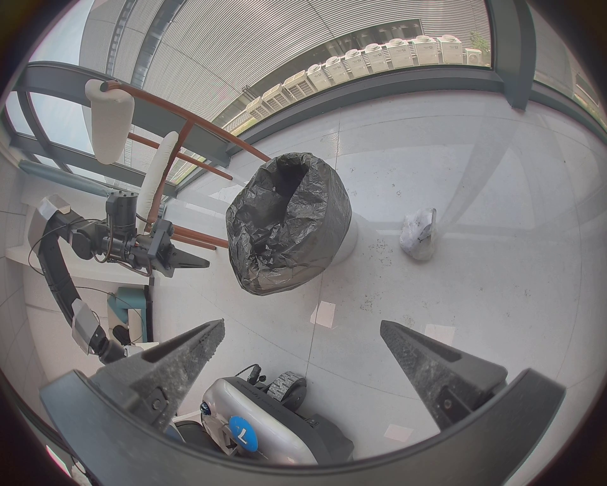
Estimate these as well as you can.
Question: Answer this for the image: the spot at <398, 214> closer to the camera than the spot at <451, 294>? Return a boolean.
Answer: False

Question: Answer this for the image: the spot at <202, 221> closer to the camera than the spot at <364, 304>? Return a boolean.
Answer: False

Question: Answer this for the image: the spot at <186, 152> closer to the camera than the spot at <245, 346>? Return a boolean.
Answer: False

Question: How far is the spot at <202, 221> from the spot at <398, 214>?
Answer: 1190mm

